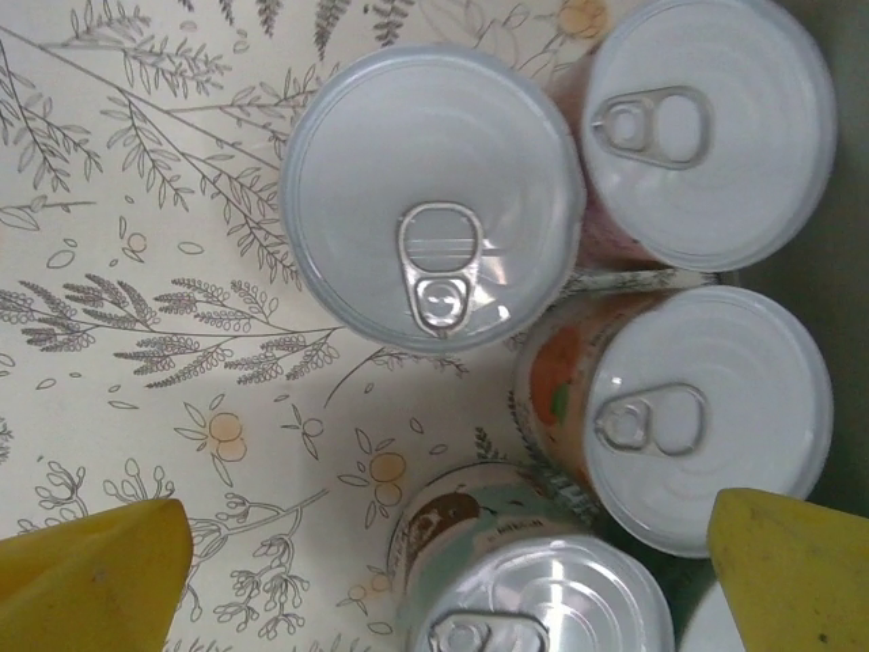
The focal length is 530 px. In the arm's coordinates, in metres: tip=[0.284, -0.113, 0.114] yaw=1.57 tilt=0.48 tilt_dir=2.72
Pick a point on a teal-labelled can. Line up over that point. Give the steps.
Teal-labelled can: pixel (543, 591)
Spot straight below the gripper: (391, 418)
Offset right in the picture ~ 0.033 m
Offset up in the picture ~ -0.036 m
Picture right, in the arm's axes = (cos(yaw), sin(yaw)) = (cos(1.57), sin(1.57)) = (0.001, 1.000)
Picture up, in the arm's axes = (-sin(yaw), cos(yaw)) = (-1.000, 0.001)
Move = offset right * picture right + offset up * picture up = 0.033 * (0.001, 1.000) + (-0.036) * (-1.000, 0.001) = (0.036, 0.033) m
New position = tip + move = (0.284, -0.113) + (0.036, 0.033) = (0.320, -0.080) m
Length of the move = sqrt(0.036**2 + 0.033**2) = 0.049 m
Lined up before the move (within 0.02 m)? 0.049 >= 0.02, so no
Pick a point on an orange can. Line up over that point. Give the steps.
Orange can: pixel (706, 408)
Spot straight below the gripper: (391, 418)
Offset right in the picture ~ 0.080 m
Offset up in the picture ~ 0.010 m
Picture right, in the arm's axes = (cos(yaw), sin(yaw)) = (cos(1.57), sin(1.57)) = (0.001, 1.000)
Picture up, in the arm's axes = (-sin(yaw), cos(yaw)) = (-1.000, 0.001)
Move = offset right * picture right + offset up * picture up = 0.080 * (0.001, 1.000) + 0.010 * (-1.000, 0.001) = (-0.010, 0.080) m
New position = tip + move = (0.284, -0.113) + (-0.010, 0.080) = (0.274, -0.033) m
Length of the move = sqrt((-0.010)**2 + 0.080**2) = 0.081 m
Lined up before the move (within 0.02 m)? 0.081 >= 0.02, so no
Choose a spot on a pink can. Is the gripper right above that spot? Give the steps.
Pink can: pixel (709, 129)
Spot straight below the gripper: (391, 418)
Offset right in the picture ~ 0.079 m
Offset up in the picture ~ 0.085 m
Picture right, in the arm's axes = (cos(yaw), sin(yaw)) = (cos(1.57), sin(1.57)) = (0.001, 1.000)
Picture up, in the arm's axes = (-sin(yaw), cos(yaw)) = (-1.000, 0.001)
Move = offset right * picture right + offset up * picture up = 0.079 * (0.001, 1.000) + 0.085 * (-1.000, 0.001) = (-0.085, 0.079) m
New position = tip + move = (0.284, -0.113) + (-0.085, 0.079) = (0.199, -0.034) m
Length of the move = sqrt((-0.085)**2 + 0.079**2) = 0.116 m
Lined up (within 0.02 m)? 0.116 >= 0.02, so no
